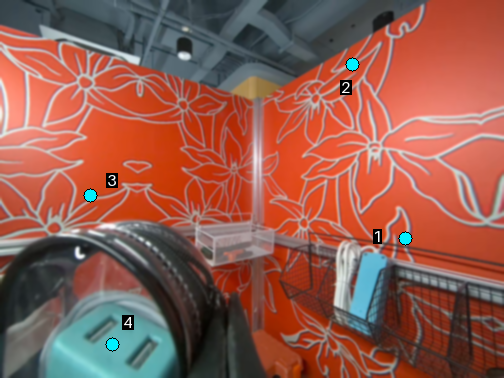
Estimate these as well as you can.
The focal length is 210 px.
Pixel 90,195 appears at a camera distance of 55 centimeters.
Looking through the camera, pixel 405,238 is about 54 centimeters away.
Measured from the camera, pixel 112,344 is 7 centimeters away.
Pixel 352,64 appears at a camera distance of 62 centimeters.
